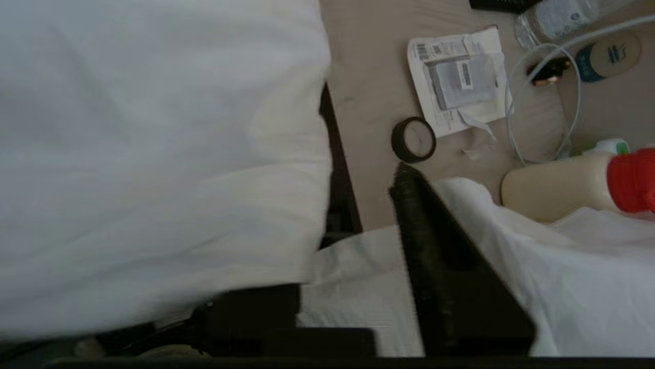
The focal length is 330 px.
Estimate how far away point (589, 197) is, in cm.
36.0
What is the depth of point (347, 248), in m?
0.344
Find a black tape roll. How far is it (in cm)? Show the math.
Position in the image: (415, 145)
Opposite edges: (403, 121), (423, 160)
Apparent size = √((423 − 403)² + (160 − 121)²) = 44 px
Physical size ≈ 5.3 cm
Distance = focal length × physical size / apparent size = 330 × 5.3 / 44 = 39.8 cm
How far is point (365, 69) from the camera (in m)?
0.399
